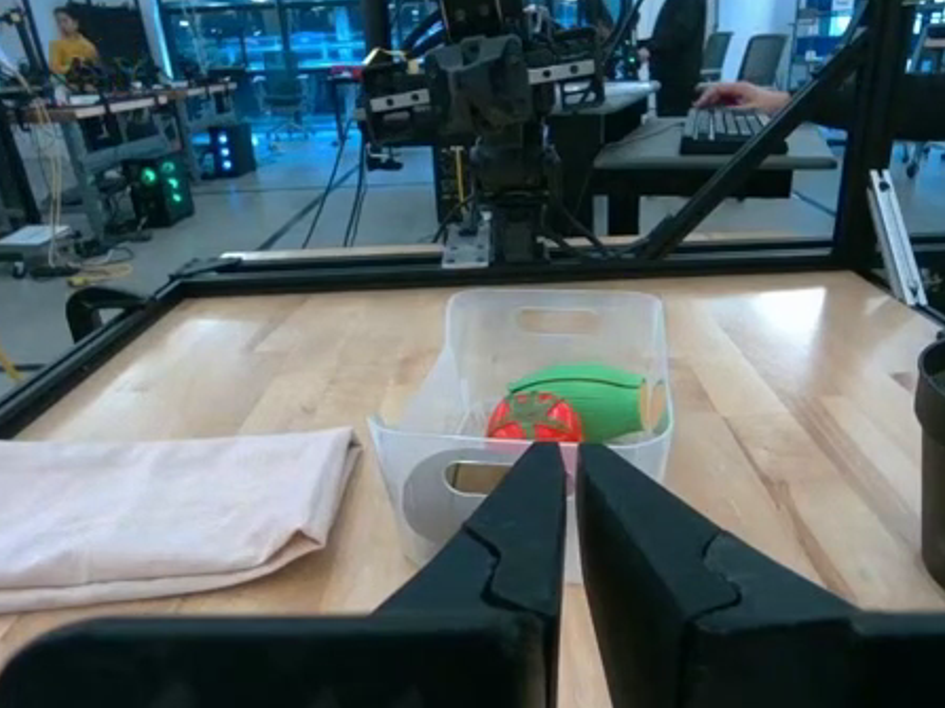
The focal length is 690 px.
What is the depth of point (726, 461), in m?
0.408
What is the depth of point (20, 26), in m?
3.438
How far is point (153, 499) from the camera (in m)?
0.369
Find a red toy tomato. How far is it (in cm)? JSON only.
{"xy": [531, 417], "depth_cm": 37.4}
